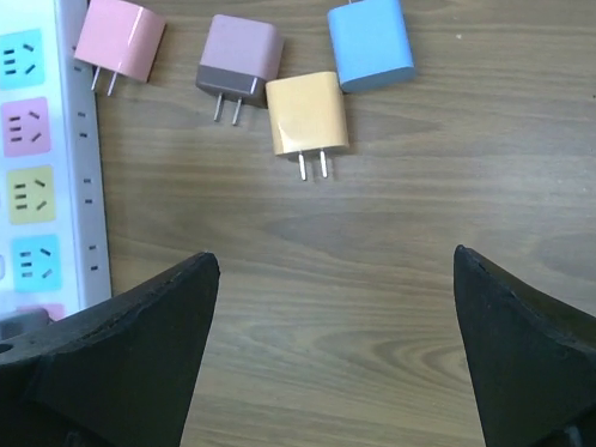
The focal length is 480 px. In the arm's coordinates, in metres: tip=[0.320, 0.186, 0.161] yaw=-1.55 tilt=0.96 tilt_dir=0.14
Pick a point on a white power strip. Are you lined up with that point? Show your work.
White power strip: at (38, 249)
Spot straight below the gripper: (381, 249)
Error right in the image ≈ -0.204 m
Error up in the image ≈ 0.003 m
Image right, in the arm's axes = (cos(yaw), sin(yaw)) = (cos(-1.55), sin(-1.55)) = (0.021, -1.000)
Image up, in the arm's axes = (-sin(yaw), cos(yaw)) = (1.000, 0.021)
Move = error right × image right + error up × image up = -0.204 × (0.021, -1.000) + 0.003 × (1.000, 0.021) = (-0.001, 0.204) m
Target = tip + move = (0.320, 0.186) + (-0.001, 0.204) = (0.319, 0.390) m
Distance to move = √((-0.001)² + 0.204²) = 0.204 m
Lined up (within 0.02 m)? 0.204 ≥ 0.02, so no
